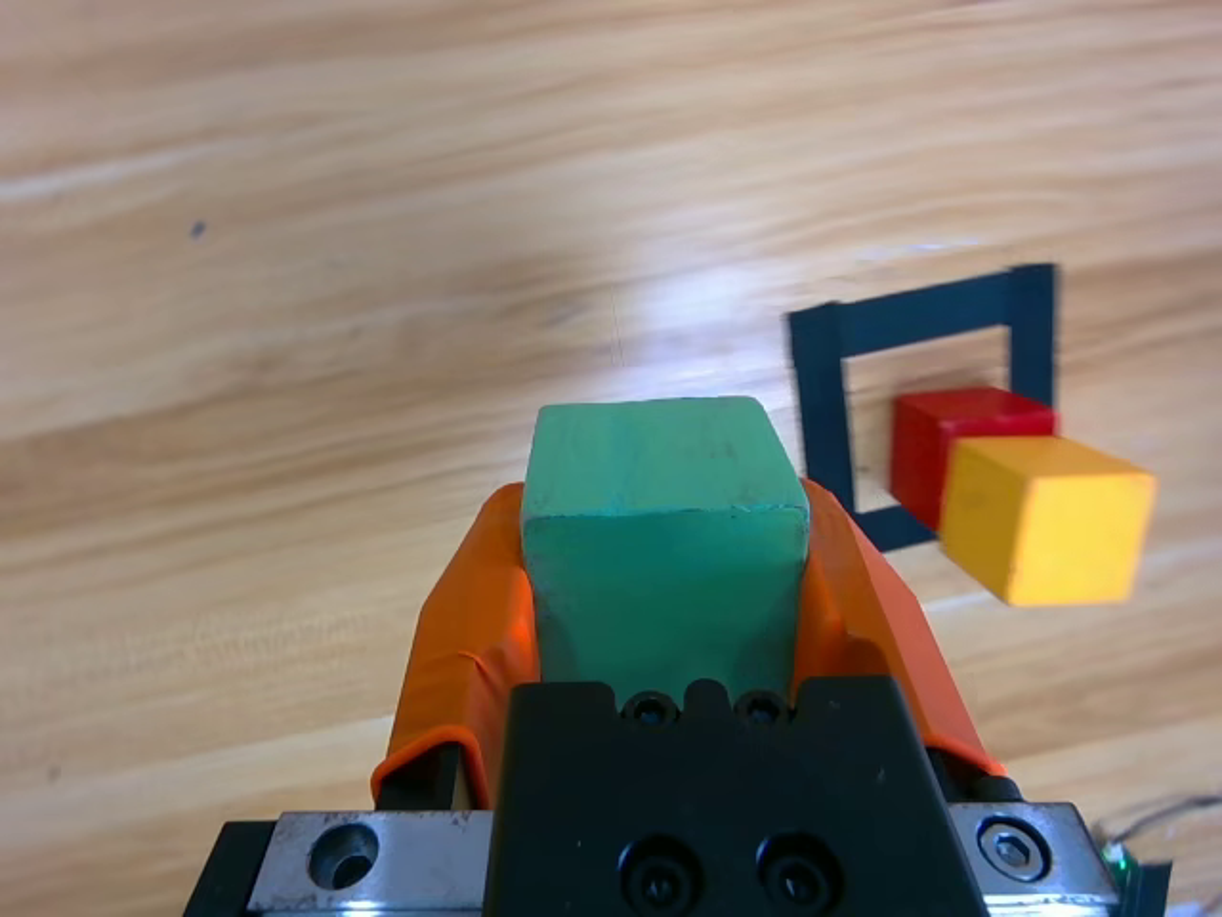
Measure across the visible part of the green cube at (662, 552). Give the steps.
Physical span ≈ 4.3 cm
Edge pixels: (524, 557), (809, 547)
Span in pixels = √((809 - 524)² + (557 - 547)²) = 285 px
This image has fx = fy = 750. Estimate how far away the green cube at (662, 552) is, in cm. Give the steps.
Distance from the camera = focal length · physical span / span in pixels = 750 · 4.3 / 285 = 11.3 cm
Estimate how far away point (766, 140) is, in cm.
24.9
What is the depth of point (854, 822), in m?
0.07
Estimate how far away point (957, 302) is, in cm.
27.3
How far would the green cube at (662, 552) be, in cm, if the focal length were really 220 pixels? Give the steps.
Distance from the camera = focal length · physical span / span in pixels = 220 · 4.3 / 285 = 3.3 cm
